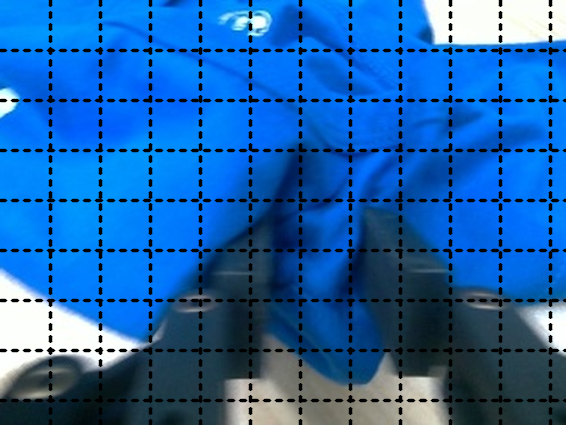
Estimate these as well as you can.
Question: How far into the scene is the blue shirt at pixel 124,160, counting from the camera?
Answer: Somewhere near 10.2 centimetres.

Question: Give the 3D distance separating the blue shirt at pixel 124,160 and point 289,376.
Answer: Roughly 7.9 centimetres in a straight line.

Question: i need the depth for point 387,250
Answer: Somewhere near 7.5 centimetres.

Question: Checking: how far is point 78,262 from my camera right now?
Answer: It's 8.9 centimetres away.

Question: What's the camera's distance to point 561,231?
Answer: Maybe 9.3 centimetres.

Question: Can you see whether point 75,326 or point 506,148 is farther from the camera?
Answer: The farther one is point 75,326.

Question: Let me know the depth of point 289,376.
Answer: Maybe 11.7 centimetres.

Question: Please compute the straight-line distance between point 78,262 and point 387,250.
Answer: Estimated: 7.0 centimetres.

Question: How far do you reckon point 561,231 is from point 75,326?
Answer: Approximately 14.2 centimetres.

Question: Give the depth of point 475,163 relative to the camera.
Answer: Its depth is about 10.1 centimetres.

